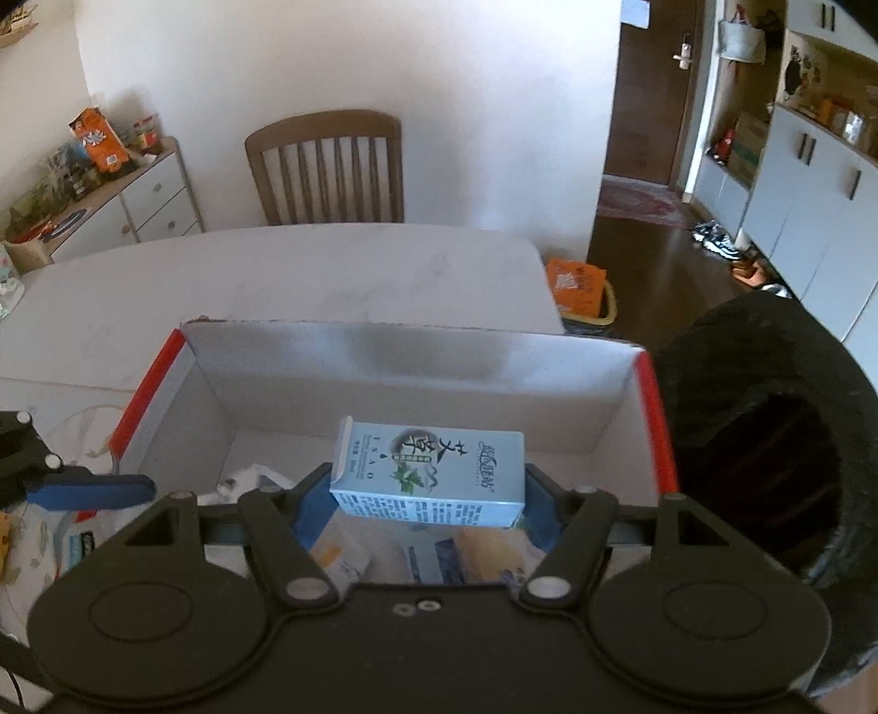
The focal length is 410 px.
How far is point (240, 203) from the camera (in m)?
1.143
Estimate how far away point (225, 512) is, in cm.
8.3
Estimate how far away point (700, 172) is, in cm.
204.5
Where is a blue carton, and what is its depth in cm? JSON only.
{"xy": [416, 474], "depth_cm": 12.7}
